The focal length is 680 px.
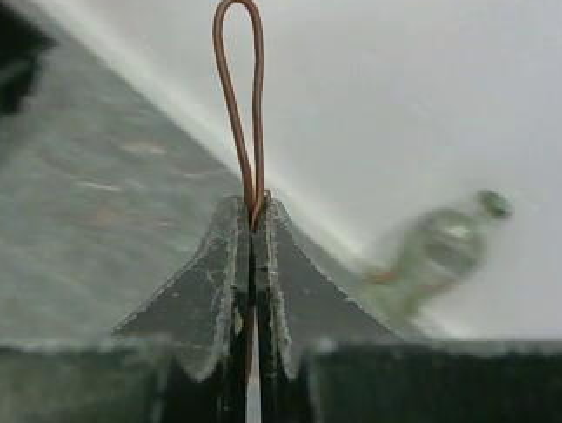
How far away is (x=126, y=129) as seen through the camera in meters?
0.653

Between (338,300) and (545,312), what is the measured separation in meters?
0.621

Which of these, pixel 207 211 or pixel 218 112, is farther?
pixel 218 112

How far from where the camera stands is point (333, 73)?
60.9cm

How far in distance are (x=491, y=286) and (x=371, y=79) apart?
0.236m

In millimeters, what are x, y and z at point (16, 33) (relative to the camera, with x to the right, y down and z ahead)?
(-229, -153, 567)

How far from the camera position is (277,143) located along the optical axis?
69.2 cm

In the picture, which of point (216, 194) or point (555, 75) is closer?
point (555, 75)

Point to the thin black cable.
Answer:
[251, 176]

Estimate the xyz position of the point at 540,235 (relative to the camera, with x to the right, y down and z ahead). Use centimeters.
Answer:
(22.8, 2.0, 61.1)

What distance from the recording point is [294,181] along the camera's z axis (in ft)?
2.330

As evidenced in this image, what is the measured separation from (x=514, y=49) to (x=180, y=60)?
12.96 inches

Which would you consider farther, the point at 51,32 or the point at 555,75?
the point at 51,32

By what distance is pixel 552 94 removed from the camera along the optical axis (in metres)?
0.528

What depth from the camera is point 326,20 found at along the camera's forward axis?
0.579 meters

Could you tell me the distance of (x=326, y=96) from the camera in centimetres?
62.8

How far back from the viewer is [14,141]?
589mm

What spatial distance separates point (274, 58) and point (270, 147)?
0.103m
